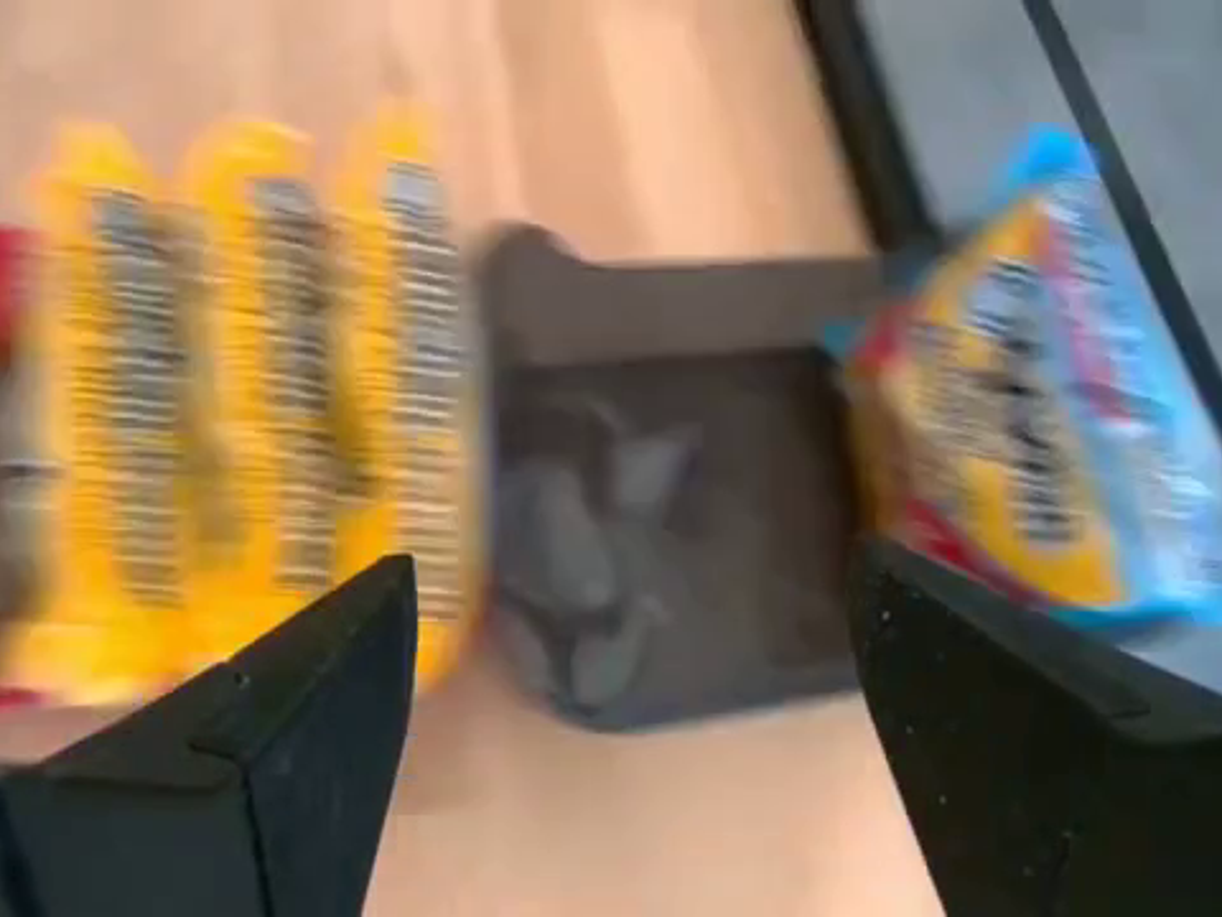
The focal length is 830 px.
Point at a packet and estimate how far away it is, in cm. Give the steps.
Pixel: (1039, 457)
Opposite edges: (867, 496), (1178, 356)
Apparent span = sqrt((1178 - 867)^2 + (496 - 356)^2) = 341 px
Physical span: about 9.9 cm
Distance = focal length * physical span / apparent span = 830 * 9.9 / 341 = 24.1 cm
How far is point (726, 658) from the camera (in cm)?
27.6
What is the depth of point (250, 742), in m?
0.061
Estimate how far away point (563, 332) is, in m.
0.306
